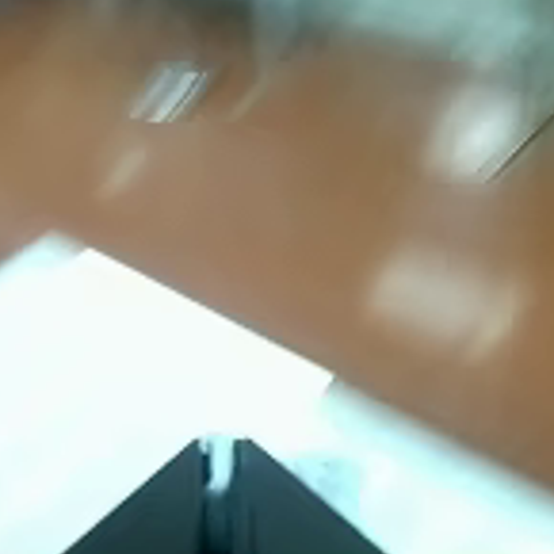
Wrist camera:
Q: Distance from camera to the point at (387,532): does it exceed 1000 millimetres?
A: No
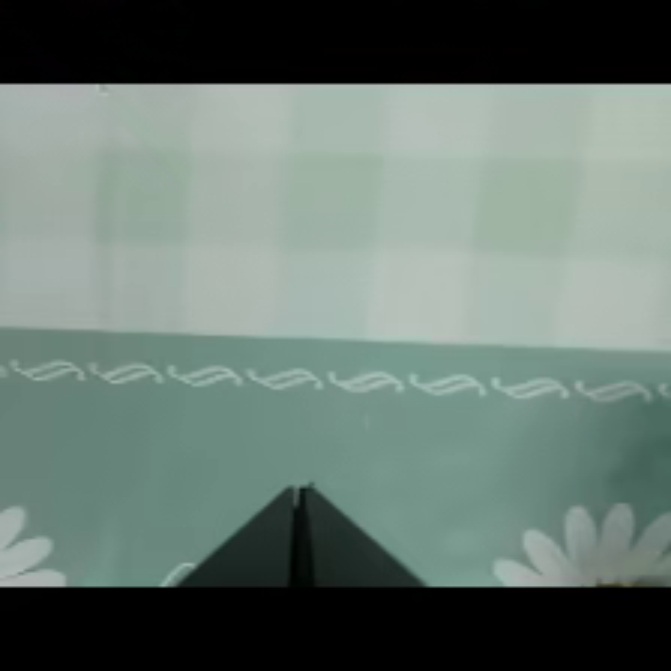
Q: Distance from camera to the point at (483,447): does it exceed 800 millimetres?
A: No
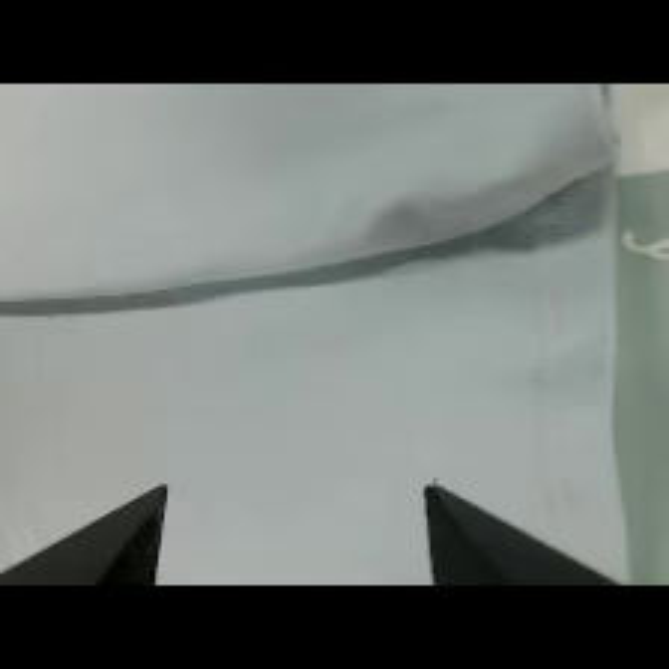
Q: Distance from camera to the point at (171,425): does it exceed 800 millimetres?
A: No
